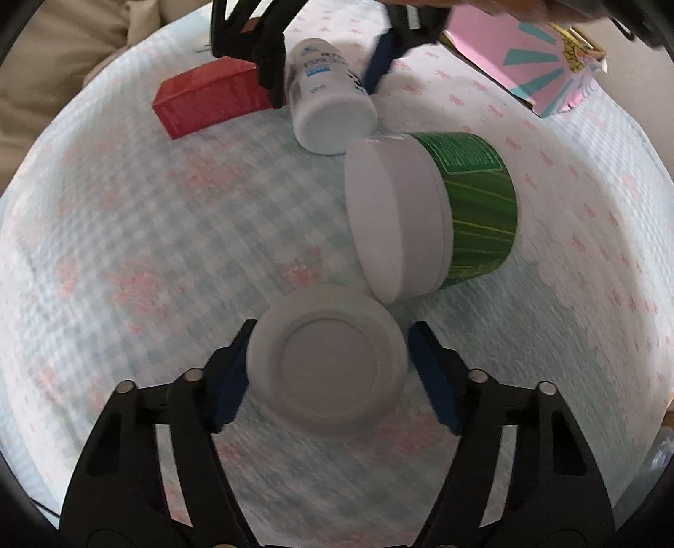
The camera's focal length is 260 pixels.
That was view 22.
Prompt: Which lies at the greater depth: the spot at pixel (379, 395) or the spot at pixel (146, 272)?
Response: The spot at pixel (146, 272).

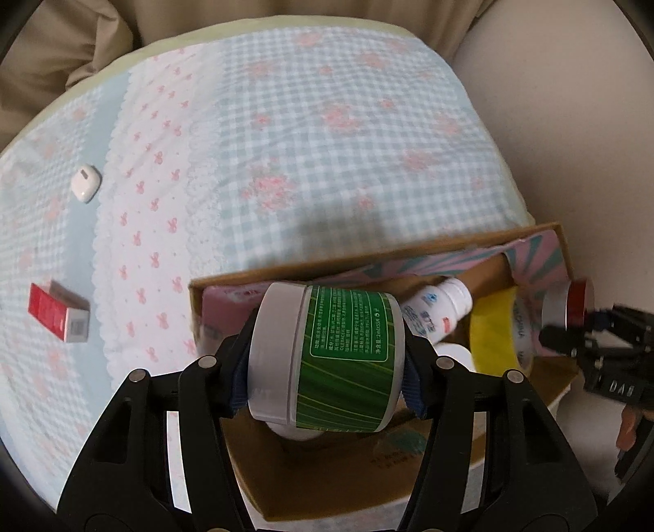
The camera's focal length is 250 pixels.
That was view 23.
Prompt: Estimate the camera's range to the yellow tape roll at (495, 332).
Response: 16.0 centimeters.

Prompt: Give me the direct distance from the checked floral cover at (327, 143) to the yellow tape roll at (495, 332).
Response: 24.0 centimeters.

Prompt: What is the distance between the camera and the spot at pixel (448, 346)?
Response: 17.6 centimeters.

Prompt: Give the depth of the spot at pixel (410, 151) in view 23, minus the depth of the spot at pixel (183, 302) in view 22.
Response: 13.7 centimeters.

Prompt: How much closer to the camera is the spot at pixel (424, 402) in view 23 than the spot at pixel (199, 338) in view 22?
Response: 5.5 centimeters.

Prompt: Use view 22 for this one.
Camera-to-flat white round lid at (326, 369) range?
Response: 8.4 centimeters.

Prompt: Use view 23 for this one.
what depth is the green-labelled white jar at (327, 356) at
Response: 8.3 centimeters.

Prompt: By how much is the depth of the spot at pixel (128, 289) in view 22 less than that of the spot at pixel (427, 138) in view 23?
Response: 14.6 centimeters.

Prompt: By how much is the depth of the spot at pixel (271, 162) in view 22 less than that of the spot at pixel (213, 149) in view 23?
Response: 7.8 centimeters.

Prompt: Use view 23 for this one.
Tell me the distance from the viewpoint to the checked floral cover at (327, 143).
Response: 24.8 centimeters.

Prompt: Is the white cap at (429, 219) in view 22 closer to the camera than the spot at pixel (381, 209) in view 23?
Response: Yes.

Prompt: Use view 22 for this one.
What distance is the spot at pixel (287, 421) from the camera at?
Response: 7.9 centimeters.

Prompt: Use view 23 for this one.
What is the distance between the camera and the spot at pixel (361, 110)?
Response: 26.8 centimeters.

